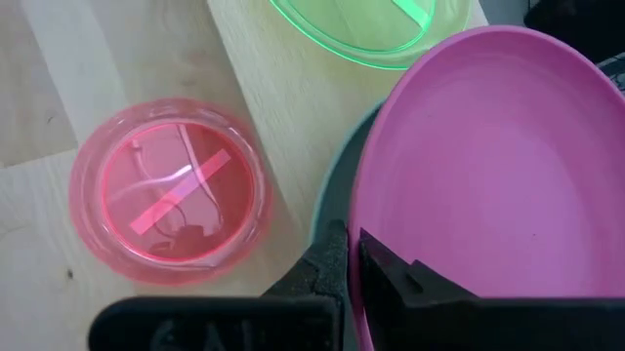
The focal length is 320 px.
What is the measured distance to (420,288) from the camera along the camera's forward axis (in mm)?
62

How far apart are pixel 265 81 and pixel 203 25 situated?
19.5cm

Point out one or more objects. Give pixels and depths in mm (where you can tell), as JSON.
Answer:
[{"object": "magenta plate", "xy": [488, 167], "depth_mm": 146}, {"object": "teal plate", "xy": [336, 199]}]

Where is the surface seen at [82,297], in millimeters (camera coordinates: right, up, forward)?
(-174, -91, 235)

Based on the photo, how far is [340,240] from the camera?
8.9 centimetres

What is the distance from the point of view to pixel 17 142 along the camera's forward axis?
0.775 feet

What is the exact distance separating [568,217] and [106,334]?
0.195 metres

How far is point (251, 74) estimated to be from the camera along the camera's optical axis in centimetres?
15.7

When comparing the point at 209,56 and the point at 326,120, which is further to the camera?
the point at 209,56

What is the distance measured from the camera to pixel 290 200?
15.4 centimetres

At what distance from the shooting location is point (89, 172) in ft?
0.819

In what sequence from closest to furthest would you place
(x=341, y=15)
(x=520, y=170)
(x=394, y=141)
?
(x=394, y=141)
(x=520, y=170)
(x=341, y=15)

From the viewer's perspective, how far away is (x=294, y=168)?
157 millimetres

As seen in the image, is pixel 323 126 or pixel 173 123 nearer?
pixel 323 126

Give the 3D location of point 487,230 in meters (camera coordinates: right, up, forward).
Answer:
(0.079, -0.025, 0.143)

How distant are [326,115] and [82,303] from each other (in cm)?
23.1

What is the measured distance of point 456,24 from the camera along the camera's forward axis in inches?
8.14

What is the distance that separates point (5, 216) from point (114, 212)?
0.224 ft
